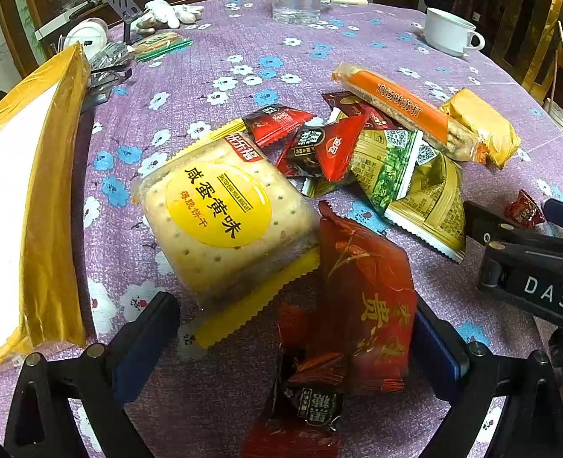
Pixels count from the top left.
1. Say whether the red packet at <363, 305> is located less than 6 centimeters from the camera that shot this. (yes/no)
no
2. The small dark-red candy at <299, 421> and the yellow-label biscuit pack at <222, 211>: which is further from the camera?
The yellow-label biscuit pack, it's more distant.
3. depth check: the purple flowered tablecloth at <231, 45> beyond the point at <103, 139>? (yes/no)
yes
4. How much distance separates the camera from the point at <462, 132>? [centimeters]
The point at <462, 132> sits about 12.8 centimeters away.
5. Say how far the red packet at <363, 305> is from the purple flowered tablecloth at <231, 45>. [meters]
Approximately 0.328 meters.
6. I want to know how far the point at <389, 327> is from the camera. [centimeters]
The depth is 7.8 centimeters.
